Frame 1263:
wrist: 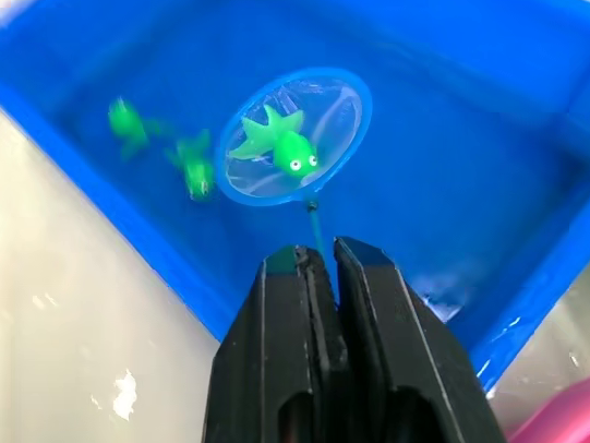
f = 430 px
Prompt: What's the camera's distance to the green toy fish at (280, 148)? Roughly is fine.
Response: ~188mm

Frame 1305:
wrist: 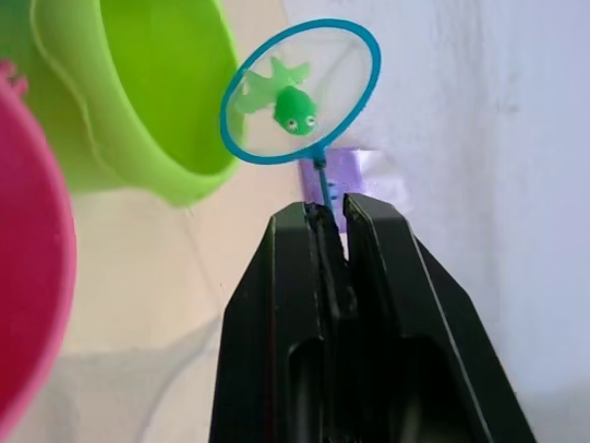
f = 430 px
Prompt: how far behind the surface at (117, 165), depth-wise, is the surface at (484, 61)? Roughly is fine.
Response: ~391mm

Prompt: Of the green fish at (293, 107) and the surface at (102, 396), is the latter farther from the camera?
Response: Yes

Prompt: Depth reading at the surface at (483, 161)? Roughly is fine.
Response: ~653mm

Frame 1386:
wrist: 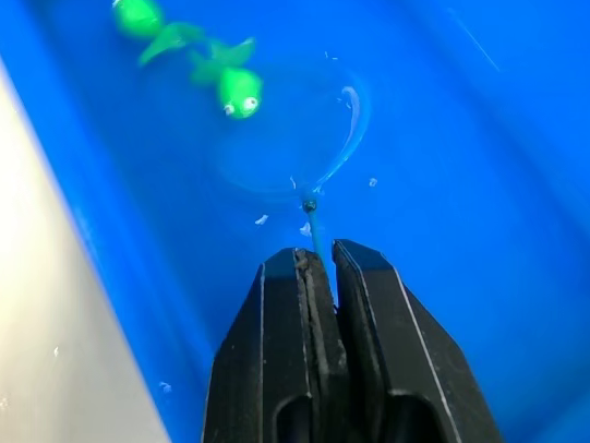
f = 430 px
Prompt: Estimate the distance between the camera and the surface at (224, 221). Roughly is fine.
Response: ~157mm

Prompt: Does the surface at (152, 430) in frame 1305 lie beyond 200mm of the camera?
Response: Yes

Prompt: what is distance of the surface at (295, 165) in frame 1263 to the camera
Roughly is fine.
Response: ~188mm

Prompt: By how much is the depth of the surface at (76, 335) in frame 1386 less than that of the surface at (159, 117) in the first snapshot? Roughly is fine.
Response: 121mm

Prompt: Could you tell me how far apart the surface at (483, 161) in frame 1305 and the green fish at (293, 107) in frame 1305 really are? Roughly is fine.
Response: ~558mm

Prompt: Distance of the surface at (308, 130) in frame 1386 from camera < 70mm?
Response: No

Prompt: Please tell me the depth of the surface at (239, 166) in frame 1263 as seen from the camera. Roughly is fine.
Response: ~192mm

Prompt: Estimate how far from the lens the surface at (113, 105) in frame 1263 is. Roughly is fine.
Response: ~283mm

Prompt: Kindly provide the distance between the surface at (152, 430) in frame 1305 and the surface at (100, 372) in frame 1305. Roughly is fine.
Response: ~57mm

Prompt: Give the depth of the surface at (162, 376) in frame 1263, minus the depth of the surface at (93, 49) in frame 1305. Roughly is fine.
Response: 76mm

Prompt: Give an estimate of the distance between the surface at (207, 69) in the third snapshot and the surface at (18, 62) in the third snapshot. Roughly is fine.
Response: ~69mm

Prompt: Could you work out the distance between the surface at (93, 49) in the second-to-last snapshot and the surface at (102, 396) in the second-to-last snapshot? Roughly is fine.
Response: ~179mm

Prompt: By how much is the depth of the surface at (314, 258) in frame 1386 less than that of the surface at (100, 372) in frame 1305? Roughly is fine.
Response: 147mm

